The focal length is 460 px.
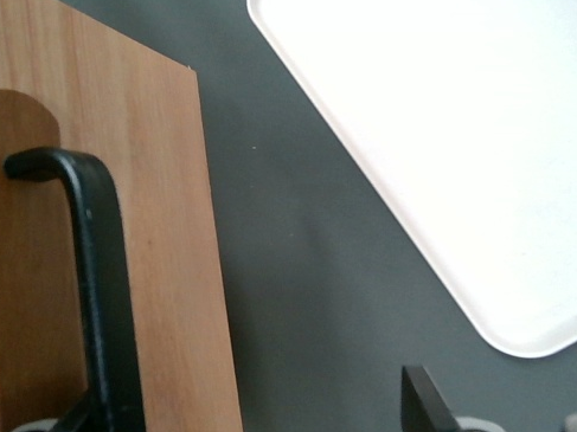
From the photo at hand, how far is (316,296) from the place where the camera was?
0.385m

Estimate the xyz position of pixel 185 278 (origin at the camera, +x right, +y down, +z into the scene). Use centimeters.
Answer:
(-5.0, 3.0, 22.0)

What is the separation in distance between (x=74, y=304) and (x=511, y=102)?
304mm

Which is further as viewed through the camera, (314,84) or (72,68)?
(314,84)

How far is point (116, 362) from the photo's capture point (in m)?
0.121

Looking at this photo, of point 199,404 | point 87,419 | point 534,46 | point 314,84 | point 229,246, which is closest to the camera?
point 87,419

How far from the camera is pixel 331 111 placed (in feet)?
1.236

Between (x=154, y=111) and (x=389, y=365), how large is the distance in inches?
10.19

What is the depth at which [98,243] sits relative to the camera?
124 millimetres

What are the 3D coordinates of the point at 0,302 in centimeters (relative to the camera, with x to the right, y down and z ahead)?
(-8.4, 2.5, 13.2)

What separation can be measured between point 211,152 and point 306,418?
0.829 ft

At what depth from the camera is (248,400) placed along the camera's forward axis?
0.413m

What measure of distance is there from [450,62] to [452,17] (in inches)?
1.32

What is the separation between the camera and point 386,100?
357 millimetres

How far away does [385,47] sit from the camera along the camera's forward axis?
358mm

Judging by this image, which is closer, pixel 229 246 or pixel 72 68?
pixel 72 68

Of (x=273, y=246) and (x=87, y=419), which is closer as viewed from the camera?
(x=87, y=419)

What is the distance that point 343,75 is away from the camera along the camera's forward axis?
0.372 m

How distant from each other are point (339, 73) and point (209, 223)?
192 millimetres

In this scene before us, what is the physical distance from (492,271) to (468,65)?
0.495 feet

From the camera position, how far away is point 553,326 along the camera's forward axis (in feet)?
1.008

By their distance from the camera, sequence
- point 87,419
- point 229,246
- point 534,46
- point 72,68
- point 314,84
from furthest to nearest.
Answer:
point 229,246 > point 314,84 > point 534,46 > point 72,68 > point 87,419

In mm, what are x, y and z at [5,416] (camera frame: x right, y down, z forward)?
(-79, 56, 126)
